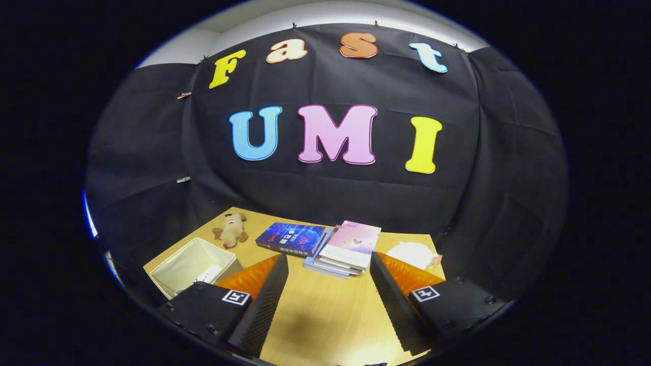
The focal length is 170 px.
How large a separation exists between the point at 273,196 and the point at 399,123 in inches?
31.47

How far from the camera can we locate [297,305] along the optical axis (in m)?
0.370

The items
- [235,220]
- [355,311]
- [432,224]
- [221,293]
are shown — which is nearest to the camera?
[221,293]

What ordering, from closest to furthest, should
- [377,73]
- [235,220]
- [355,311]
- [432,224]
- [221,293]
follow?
1. [221,293]
2. [355,311]
3. [377,73]
4. [235,220]
5. [432,224]

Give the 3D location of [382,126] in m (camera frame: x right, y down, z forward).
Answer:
(0.238, -0.328, 0.684)

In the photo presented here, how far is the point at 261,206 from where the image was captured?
3.178 feet

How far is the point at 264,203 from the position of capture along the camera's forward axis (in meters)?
0.954

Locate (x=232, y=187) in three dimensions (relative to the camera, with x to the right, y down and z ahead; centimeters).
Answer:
(-66.2, -1.4, 99.2)

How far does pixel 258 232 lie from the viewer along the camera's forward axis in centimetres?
74.3

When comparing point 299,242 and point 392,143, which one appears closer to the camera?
point 299,242

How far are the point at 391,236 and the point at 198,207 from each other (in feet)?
4.407

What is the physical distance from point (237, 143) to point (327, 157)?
1.799 ft

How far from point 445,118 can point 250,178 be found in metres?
1.129

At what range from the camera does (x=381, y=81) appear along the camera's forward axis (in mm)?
593

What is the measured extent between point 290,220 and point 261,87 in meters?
0.851

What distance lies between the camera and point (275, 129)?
766 mm

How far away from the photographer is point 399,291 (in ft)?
0.255

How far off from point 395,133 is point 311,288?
787mm

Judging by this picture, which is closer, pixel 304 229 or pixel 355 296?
pixel 355 296

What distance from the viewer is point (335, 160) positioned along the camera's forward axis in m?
0.778

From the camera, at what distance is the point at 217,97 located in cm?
74.4

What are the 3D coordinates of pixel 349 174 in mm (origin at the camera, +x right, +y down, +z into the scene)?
(90, -86, 793)
